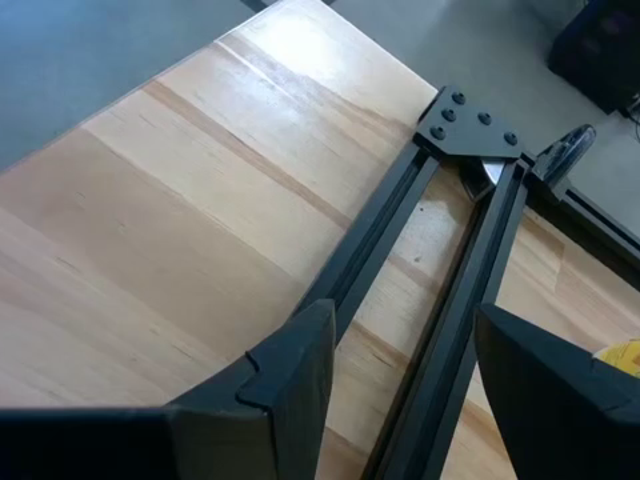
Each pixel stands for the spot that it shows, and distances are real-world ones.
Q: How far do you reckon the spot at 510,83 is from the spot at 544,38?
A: The distance is about 50.2 centimetres.
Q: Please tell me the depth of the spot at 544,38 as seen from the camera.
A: 196.0 centimetres, roughly.
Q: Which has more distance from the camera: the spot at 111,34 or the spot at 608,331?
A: I'd go with the spot at 111,34.
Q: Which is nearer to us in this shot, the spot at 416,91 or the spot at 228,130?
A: Pretty sure it's the spot at 228,130.
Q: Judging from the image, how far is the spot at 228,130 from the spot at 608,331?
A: About 28.0 centimetres apart.
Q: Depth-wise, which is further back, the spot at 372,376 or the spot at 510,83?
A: The spot at 510,83 is farther.
